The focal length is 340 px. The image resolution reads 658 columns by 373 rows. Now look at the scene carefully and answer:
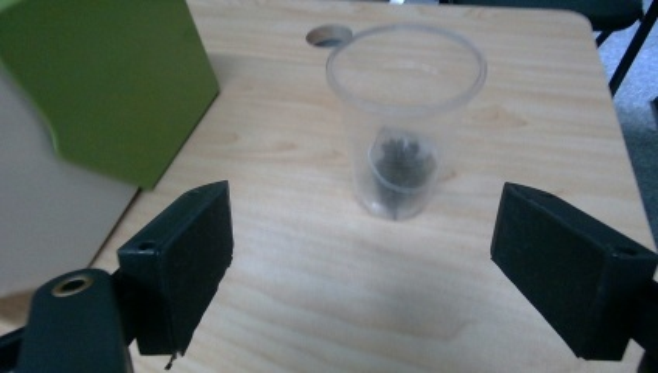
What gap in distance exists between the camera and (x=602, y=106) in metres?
0.25

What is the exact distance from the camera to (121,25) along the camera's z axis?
198 millimetres

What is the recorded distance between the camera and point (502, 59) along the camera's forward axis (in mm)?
301

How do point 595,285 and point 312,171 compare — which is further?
point 312,171

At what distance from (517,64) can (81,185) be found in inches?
13.44

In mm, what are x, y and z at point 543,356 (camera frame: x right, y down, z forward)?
(100, 79, 156)

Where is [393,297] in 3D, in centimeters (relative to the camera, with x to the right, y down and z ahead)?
(3.4, 5.9, 17.9)

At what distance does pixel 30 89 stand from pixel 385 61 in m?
0.17

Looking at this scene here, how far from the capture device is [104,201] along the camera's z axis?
8.22 inches

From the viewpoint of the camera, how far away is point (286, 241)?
20.6 cm

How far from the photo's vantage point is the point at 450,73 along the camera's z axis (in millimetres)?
168

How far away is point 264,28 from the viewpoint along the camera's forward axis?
1.251 ft

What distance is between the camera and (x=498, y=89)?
0.28 meters

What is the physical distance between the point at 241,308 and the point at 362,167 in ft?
0.33

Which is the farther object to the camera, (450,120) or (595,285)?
(450,120)

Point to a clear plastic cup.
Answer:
(399, 117)

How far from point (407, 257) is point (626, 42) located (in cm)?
159.9

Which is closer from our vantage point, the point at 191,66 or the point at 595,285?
the point at 595,285
